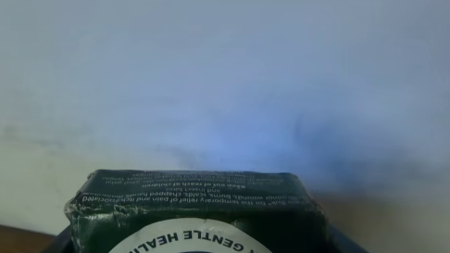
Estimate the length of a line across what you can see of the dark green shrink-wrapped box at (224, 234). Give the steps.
Actual span ≈ 6.3 cm
Opposite edges: (72, 234), (326, 234)
Span in pixels = 326 − 72 = 254 px
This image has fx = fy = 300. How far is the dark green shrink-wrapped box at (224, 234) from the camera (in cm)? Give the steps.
Distance from the camera = focal length × actual span / span in pixels = 300 × 6.3 / 254 = 7.4 cm
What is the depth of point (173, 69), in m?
0.15
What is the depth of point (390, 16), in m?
0.11
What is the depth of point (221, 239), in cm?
7.2
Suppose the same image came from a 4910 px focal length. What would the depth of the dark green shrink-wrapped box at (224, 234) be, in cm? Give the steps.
Distance from the camera = focal length × actual span / span in pixels = 4910 × 6.3 / 254 = 121.8 cm
